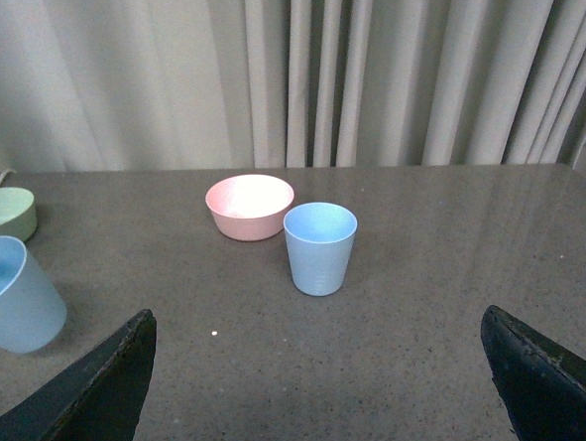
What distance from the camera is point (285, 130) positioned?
27.31 inches

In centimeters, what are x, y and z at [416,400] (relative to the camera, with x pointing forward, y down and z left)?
(32.8, 15.1, -10.4)

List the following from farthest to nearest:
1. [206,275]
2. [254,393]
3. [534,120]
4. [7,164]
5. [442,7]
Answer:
[7,164] → [534,120] → [442,7] → [206,275] → [254,393]

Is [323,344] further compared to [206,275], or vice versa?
[206,275]

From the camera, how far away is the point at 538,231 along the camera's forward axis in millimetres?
545

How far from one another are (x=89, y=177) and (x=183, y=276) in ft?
1.198

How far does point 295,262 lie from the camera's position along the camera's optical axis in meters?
0.421

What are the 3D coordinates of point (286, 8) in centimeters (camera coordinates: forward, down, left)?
(58.2, -31.0, 1.0)

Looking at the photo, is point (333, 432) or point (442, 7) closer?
point (333, 432)

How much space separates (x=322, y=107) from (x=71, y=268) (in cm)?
44.1

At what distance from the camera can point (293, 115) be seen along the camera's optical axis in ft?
2.166

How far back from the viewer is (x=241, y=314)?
413 mm

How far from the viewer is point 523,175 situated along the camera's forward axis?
699mm

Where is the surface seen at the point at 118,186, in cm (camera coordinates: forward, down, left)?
(67.1, -5.9, 30.0)

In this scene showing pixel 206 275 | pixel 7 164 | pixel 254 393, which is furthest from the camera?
pixel 7 164

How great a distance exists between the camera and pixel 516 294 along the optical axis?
1.436ft

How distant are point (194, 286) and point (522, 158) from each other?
2.008 ft

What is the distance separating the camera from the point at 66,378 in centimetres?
7.1

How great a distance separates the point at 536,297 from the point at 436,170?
0.335 metres

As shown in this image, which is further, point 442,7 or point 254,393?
point 442,7

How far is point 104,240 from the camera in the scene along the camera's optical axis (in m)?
0.532

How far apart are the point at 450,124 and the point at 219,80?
0.396 metres

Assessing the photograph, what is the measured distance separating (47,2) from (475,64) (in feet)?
2.138
